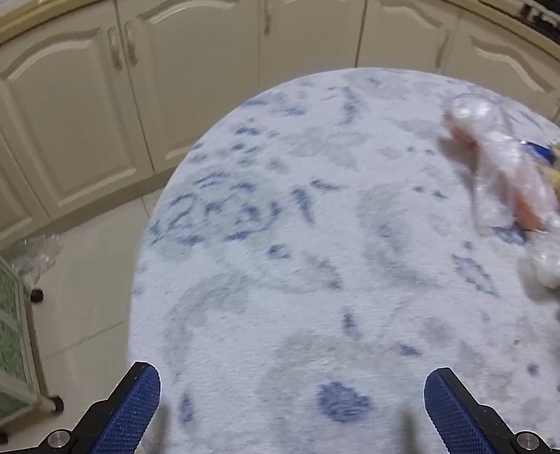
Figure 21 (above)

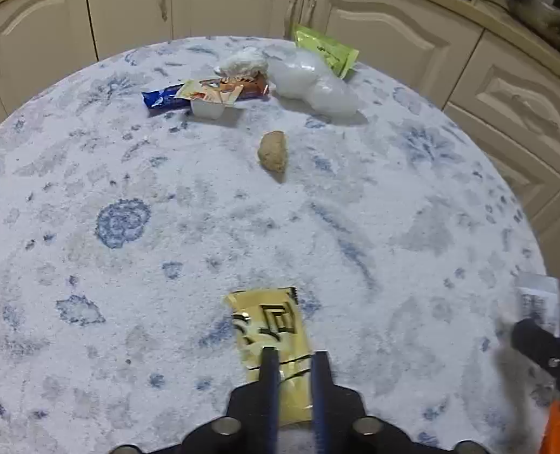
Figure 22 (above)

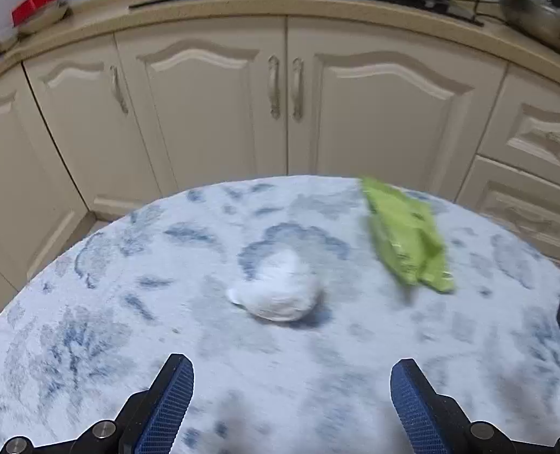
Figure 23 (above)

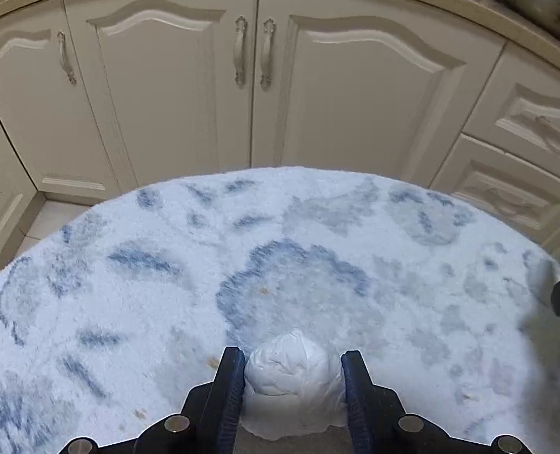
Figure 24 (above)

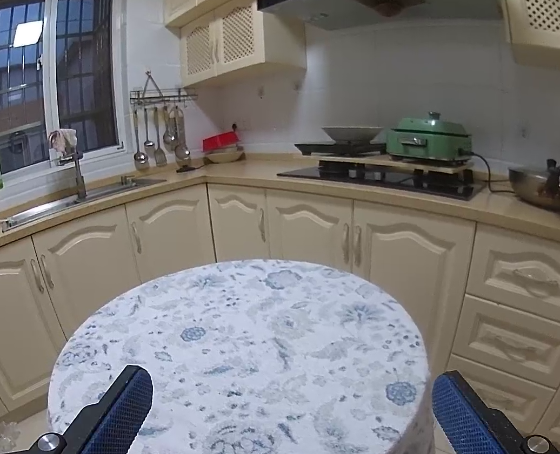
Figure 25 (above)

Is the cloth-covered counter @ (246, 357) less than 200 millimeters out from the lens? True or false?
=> false
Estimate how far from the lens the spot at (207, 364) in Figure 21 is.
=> Close to 126 millimeters.
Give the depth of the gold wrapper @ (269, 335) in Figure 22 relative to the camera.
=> I'd estimate 147 millimeters.
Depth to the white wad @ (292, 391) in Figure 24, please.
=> It's 96 millimeters away.
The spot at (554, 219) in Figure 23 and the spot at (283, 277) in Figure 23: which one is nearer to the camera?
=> It looks like the spot at (283, 277) in Figure 23 is nearer.
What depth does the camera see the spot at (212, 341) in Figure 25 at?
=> I'd estimate 481 millimeters.
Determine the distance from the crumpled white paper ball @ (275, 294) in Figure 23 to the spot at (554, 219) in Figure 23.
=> Roughly 808 millimeters in a straight line.
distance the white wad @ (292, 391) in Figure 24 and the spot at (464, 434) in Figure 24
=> Roughly 93 millimeters in a straight line.
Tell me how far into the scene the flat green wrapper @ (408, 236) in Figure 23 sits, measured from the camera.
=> It's roughly 186 millimeters from the lens.
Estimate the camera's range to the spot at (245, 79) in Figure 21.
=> Somewhere near 1100 millimeters.
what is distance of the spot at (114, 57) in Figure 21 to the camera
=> Maybe 814 millimeters.
